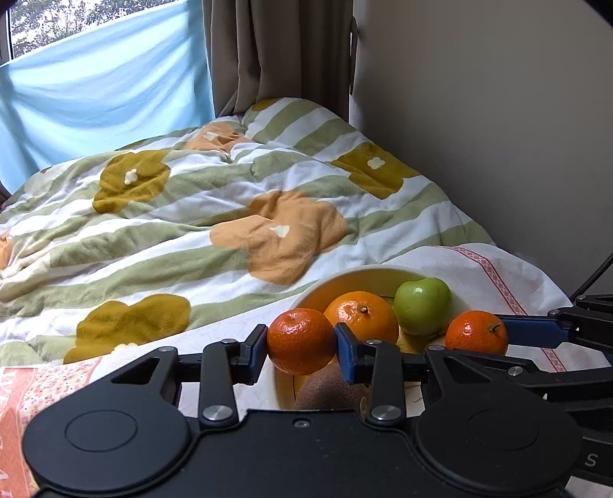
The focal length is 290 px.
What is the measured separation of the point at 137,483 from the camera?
0.034 meters

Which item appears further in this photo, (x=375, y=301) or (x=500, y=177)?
(x=500, y=177)

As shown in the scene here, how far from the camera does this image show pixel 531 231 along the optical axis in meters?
0.624

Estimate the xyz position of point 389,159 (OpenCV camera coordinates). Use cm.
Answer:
(25.5, -31.3, 77.2)

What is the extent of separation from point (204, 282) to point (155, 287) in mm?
102

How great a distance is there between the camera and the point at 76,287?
19.52 inches

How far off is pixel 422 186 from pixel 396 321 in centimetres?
55.9

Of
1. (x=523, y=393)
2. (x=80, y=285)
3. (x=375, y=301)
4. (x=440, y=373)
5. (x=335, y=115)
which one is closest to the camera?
(x=523, y=393)

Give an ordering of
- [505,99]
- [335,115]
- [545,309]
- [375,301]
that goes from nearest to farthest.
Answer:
[375,301] < [545,309] < [505,99] < [335,115]

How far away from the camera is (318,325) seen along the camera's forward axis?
136 mm

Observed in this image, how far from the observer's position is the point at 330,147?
0.860 meters

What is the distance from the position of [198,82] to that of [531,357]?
1.422 metres

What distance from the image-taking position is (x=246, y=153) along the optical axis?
78.9cm

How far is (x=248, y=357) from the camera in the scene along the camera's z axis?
0.107 meters

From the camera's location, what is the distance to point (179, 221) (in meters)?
0.620

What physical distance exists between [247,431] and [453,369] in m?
0.072

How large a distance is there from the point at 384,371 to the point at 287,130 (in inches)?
37.30

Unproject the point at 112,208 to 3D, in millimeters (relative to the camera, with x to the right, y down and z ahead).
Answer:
(-509, -153, 632)

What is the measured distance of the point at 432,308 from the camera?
8.58 inches

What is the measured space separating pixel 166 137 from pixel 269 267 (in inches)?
30.88

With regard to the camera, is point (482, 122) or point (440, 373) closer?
point (440, 373)

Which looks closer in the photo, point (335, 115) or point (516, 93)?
point (516, 93)

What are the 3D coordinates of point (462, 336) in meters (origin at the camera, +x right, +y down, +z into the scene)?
(0.088, 0.038, 0.136)
